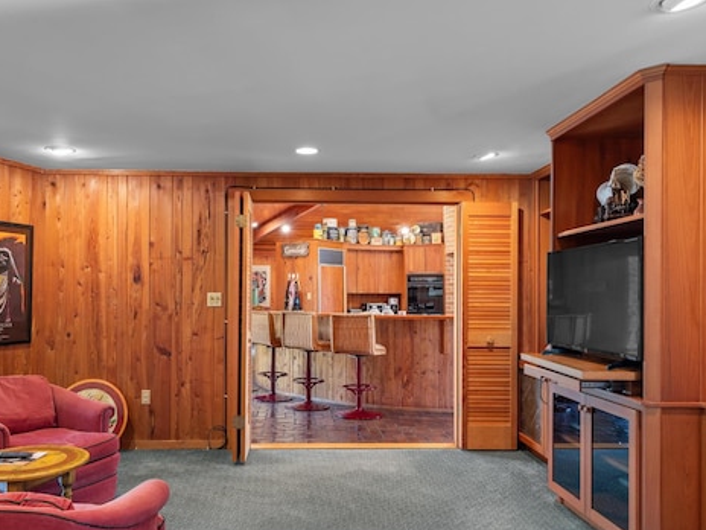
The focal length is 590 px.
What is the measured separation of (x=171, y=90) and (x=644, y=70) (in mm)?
2281

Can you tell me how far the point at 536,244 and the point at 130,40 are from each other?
3757 mm

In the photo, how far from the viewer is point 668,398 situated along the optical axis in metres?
2.76

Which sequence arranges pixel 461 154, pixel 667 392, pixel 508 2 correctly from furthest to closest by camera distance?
pixel 461 154, pixel 667 392, pixel 508 2

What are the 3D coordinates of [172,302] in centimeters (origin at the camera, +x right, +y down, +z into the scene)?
(-154, 32, 487)

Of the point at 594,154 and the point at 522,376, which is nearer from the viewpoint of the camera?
the point at 594,154

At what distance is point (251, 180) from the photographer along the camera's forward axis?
501cm

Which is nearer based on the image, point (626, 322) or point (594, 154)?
point (626, 322)

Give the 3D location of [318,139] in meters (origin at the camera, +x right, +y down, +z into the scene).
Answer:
(-0.24, -0.84, 3.96)

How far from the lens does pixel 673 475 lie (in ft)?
9.05

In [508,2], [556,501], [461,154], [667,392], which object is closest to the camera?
[508,2]

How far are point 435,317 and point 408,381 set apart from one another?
850mm

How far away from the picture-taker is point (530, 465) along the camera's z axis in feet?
15.0

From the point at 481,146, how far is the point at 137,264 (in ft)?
9.51

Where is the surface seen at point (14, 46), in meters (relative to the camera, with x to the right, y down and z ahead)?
(-1.43, -0.92, 2.41)

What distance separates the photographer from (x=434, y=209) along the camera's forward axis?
26.7 feet

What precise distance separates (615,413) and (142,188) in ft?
12.7

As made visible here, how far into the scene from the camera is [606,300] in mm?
3200

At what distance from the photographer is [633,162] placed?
12.5ft

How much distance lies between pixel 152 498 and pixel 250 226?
9.78 feet

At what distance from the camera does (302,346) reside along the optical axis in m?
7.10

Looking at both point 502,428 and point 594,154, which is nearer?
point 594,154

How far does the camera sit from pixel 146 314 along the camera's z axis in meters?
4.83
